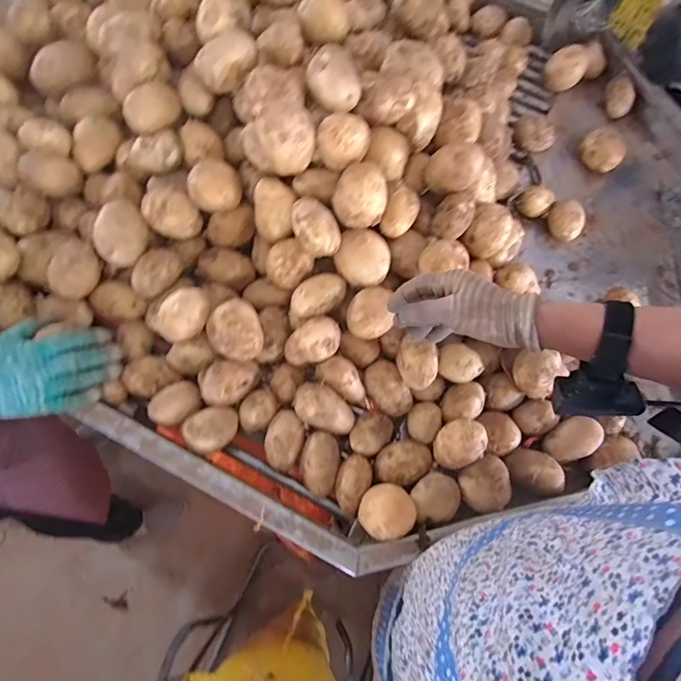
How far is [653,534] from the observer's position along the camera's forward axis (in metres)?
0.228

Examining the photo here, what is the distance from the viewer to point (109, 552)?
138.1 cm

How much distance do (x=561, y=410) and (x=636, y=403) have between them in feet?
0.194

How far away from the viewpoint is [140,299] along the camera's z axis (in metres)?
0.609

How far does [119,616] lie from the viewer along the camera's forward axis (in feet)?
4.416

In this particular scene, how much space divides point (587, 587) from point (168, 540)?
1.391m

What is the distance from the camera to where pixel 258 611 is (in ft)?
4.157

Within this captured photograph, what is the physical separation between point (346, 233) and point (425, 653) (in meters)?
0.456

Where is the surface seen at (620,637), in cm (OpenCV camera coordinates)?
(13.1, 13.9, 19.5)

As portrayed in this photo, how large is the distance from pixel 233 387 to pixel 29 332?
26.3 centimetres

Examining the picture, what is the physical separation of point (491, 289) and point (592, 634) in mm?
269

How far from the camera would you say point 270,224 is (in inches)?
22.73

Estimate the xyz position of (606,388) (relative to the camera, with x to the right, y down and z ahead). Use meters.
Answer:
(0.227, 0.041, 0.360)

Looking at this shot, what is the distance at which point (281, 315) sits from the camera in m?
0.599

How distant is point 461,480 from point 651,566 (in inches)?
12.61

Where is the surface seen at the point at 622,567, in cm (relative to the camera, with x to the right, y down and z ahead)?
(15.0, 12.0, 22.2)

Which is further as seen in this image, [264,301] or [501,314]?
[264,301]

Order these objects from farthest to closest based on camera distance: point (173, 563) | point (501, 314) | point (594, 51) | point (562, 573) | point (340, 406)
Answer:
point (173, 563)
point (594, 51)
point (340, 406)
point (501, 314)
point (562, 573)

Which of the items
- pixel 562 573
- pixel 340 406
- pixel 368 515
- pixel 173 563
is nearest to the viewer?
pixel 562 573

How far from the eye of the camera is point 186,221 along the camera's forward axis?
58.6 centimetres

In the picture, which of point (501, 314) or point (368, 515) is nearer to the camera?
point (501, 314)

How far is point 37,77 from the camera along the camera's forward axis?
0.639m

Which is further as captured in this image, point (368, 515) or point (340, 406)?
point (340, 406)
